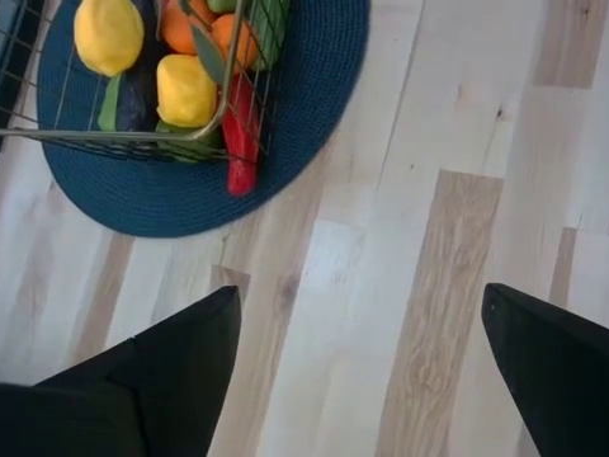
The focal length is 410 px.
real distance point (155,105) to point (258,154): 4 inches.
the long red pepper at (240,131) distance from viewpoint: 13 inches.
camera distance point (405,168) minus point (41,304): -4 inches.
